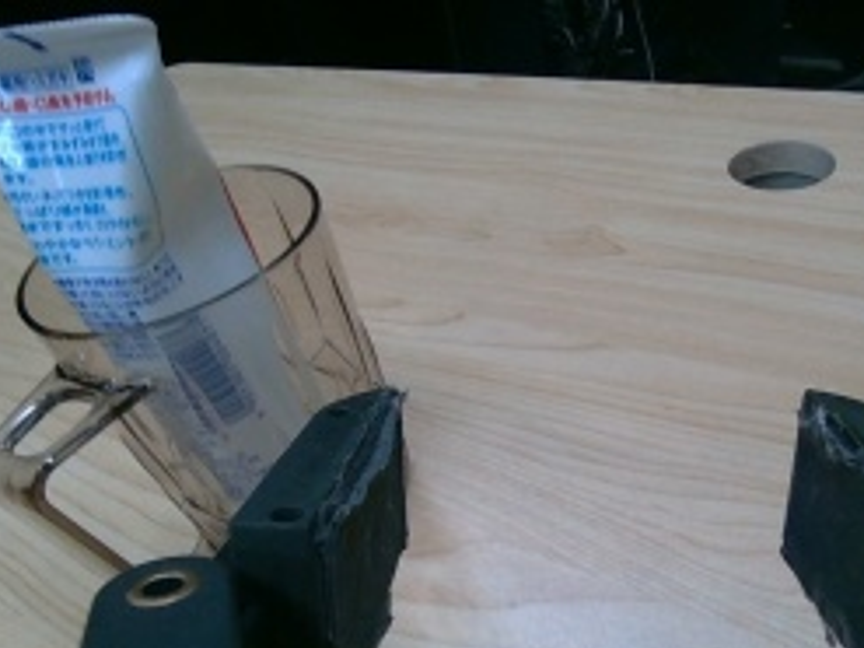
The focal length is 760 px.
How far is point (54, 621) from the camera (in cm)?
23.9
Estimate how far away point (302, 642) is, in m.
0.071
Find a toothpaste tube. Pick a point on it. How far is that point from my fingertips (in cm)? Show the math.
Where the fingertips would meet: pixel (597, 464), depth: about 11.2 cm
Toothpaste tube: pixel (57, 92), depth: about 15.5 cm
Forward = object depth - fingertip depth = 15.5 - 11.2 = 4.3 cm
Right of the fingertips: about -10.8 cm
Down from the fingertips: about -7.4 cm
Distance = sqrt(forward^2 + right^2 + down^2) = sqrt(4.3^2 + (-10.8)^2 + (-7.4)^2) = 13.8 cm
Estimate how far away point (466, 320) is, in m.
0.317
